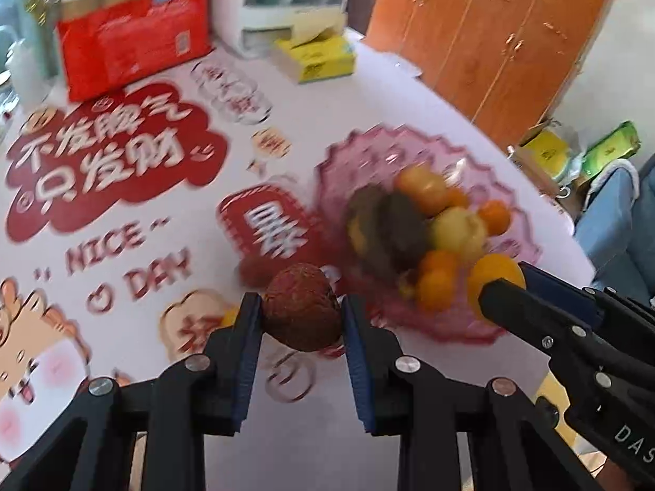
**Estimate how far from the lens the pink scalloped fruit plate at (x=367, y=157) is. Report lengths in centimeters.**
~37.2 centimeters

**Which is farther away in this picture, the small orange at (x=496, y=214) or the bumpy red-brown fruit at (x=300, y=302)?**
the small orange

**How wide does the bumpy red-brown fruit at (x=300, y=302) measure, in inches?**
~1.1 inches

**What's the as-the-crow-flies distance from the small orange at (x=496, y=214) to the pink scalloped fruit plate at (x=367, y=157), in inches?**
~6.7 inches

